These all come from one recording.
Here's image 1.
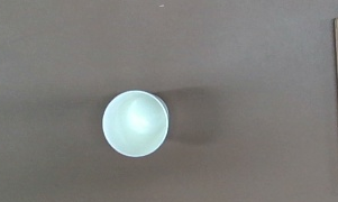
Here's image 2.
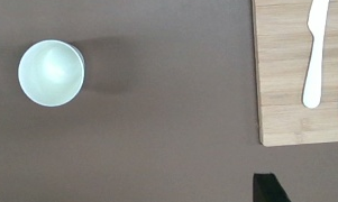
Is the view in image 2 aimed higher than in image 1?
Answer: no
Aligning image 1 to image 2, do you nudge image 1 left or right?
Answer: left
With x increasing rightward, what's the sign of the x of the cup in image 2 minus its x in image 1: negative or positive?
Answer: negative
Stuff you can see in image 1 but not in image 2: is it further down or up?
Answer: up
